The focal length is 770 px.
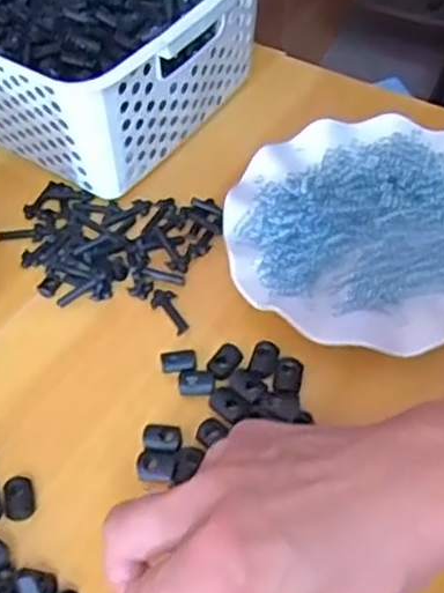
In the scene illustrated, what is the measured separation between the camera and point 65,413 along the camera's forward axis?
434mm

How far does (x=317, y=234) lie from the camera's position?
1.521 ft

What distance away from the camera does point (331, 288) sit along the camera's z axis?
45.3cm

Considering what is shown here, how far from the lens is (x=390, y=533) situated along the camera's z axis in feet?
0.944

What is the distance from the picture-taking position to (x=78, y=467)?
41.8 cm

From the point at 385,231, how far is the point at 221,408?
0.151 meters

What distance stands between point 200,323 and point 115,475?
4.04 inches

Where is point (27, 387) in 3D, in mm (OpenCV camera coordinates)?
(-112, 52, 444)

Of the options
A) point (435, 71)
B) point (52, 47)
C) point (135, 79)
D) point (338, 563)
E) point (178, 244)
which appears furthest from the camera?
point (435, 71)

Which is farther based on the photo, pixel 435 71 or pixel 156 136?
pixel 435 71

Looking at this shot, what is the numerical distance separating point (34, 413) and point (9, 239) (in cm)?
13.4

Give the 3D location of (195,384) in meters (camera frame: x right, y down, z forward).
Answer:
(-0.015, 0.048, 0.434)

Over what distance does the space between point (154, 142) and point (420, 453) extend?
298mm

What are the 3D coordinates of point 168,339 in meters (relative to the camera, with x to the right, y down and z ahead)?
(-0.032, 0.025, 0.455)

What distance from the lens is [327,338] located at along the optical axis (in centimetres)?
42.5

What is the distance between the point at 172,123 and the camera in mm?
525

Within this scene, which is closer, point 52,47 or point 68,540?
point 68,540

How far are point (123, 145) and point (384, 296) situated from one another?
0.187 meters

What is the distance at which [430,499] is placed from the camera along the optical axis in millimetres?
291

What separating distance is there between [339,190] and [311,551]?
0.257 m

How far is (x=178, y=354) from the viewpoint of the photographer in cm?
44.9

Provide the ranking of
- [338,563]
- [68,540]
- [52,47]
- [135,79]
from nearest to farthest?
1. [338,563]
2. [68,540]
3. [135,79]
4. [52,47]

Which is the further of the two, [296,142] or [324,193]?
[296,142]
